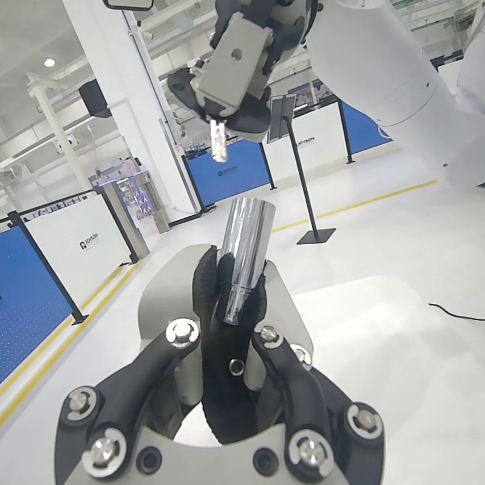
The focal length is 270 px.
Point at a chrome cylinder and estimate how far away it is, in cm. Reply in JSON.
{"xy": [250, 224], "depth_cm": 10.8}
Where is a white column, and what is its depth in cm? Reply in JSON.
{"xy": [124, 71], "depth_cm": 409.3}
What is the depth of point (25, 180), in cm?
510.4
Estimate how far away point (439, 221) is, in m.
1.937
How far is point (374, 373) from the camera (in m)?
0.398
